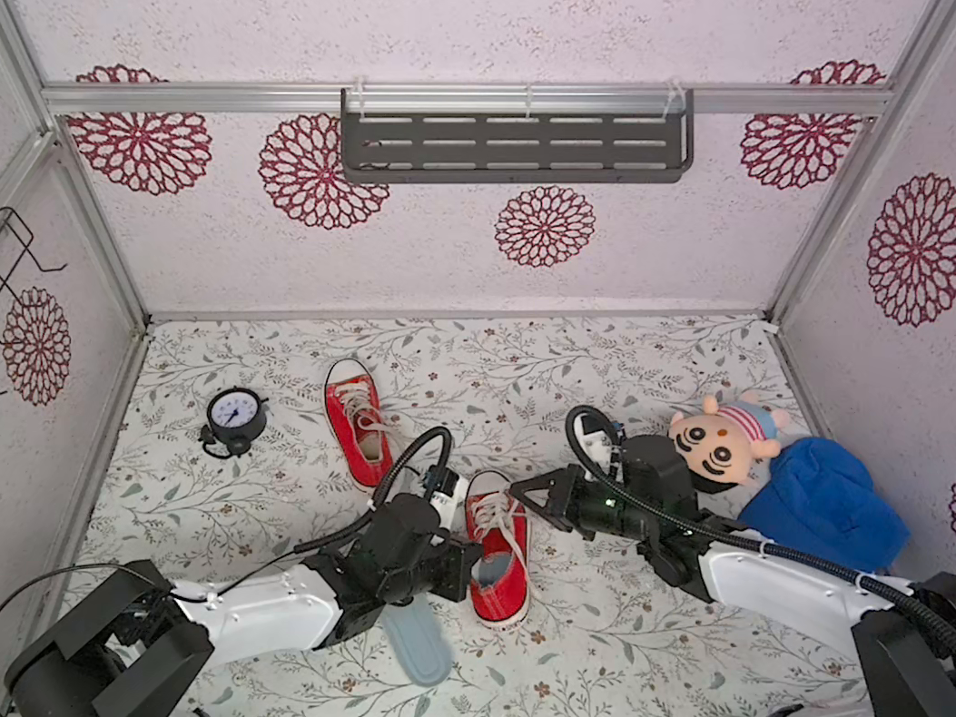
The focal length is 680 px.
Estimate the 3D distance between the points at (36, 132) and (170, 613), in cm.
78.8
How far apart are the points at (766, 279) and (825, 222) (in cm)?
15.2
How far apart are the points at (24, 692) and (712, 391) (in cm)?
103.1
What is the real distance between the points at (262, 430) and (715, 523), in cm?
68.3
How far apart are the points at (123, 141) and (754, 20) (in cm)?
90.1
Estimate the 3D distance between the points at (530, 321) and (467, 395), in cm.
21.0
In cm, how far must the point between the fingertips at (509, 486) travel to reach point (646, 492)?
19.6
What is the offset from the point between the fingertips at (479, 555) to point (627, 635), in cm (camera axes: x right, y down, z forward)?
19.2, 10.5, 0.7
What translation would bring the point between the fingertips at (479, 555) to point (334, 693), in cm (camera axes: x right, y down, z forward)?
-18.1, 16.0, -3.7
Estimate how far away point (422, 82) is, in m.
0.94
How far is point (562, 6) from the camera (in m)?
0.87
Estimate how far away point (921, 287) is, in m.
0.93
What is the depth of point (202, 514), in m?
0.98
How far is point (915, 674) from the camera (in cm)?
43.8
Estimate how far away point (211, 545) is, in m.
0.95
